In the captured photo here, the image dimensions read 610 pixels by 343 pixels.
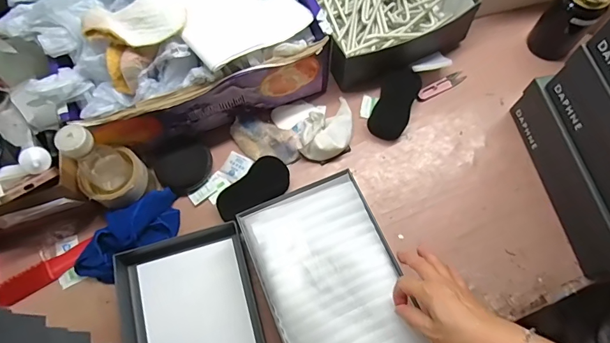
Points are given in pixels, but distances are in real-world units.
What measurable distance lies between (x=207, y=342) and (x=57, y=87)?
0.406 metres

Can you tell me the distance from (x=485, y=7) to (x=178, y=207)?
71.2cm

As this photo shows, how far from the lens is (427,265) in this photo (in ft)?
1.576

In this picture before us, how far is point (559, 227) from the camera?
2.037ft

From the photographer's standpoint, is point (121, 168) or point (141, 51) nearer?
point (141, 51)

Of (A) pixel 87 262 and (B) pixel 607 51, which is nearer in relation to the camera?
(B) pixel 607 51

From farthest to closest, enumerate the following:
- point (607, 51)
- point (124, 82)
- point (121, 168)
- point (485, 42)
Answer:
point (485, 42)
point (121, 168)
point (124, 82)
point (607, 51)

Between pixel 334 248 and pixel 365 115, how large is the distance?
272 mm

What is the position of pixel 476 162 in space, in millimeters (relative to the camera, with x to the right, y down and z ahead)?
(290, -16, 667)

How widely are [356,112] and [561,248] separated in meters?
0.390

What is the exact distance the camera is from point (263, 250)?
53.4cm

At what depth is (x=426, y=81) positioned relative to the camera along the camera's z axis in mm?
718

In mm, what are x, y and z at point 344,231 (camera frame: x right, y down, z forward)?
(54, 82, 542)

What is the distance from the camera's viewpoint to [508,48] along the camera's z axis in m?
0.729

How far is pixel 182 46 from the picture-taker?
54.1cm

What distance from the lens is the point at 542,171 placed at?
0.644 meters

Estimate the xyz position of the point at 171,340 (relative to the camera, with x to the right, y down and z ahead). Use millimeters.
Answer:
(-192, 244, 569)

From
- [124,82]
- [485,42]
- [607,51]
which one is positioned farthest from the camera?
[485,42]

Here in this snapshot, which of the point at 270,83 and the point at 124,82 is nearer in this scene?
the point at 124,82

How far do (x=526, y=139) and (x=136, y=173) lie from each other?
0.641 meters

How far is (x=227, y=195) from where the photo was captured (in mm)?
622

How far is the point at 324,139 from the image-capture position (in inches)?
25.42

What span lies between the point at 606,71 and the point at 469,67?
259 mm
